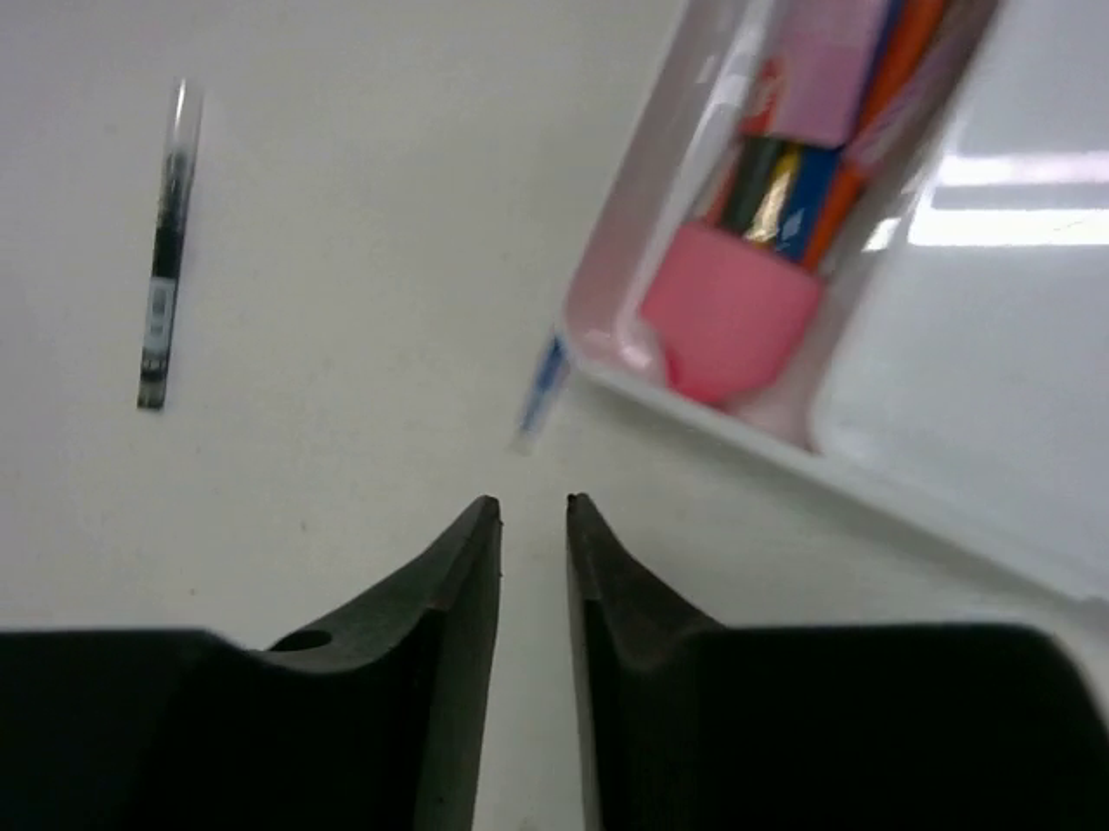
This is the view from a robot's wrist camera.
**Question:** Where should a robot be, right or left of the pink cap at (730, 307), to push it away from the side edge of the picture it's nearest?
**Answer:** right

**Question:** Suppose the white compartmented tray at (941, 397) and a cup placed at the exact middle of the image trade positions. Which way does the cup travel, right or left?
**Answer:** right

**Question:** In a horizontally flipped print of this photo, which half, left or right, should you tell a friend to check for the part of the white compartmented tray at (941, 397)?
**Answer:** left

